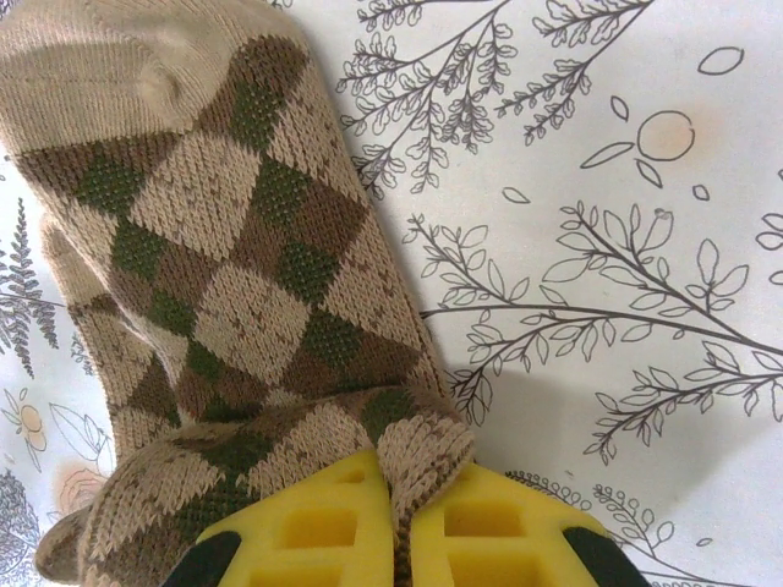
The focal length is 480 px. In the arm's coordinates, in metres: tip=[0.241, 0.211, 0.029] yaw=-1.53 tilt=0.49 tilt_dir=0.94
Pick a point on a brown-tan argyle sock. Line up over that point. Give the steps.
Brown-tan argyle sock: pixel (242, 311)
Where the gripper would land: (432, 434)
Error right in the picture ≈ -0.039 m
Error up in the picture ≈ 0.030 m
Picture right, in the arm's axes = (cos(yaw), sin(yaw)) = (cos(-1.53), sin(-1.53)) = (0.041, -0.999)
Picture up, in the arm's axes = (-sin(yaw), cos(yaw)) = (0.999, 0.041)
Move = error right * picture right + error up * picture up = -0.039 * (0.041, -0.999) + 0.030 * (0.999, 0.041) = (0.028, 0.040) m
Goal = tip + move = (0.241, 0.211) + (0.028, 0.040) = (0.269, 0.251) m
Distance to move = sqrt(0.028^2 + 0.040^2) = 0.049 m
Lined up already (within 0.02 m)? 0.049 >= 0.02, so no
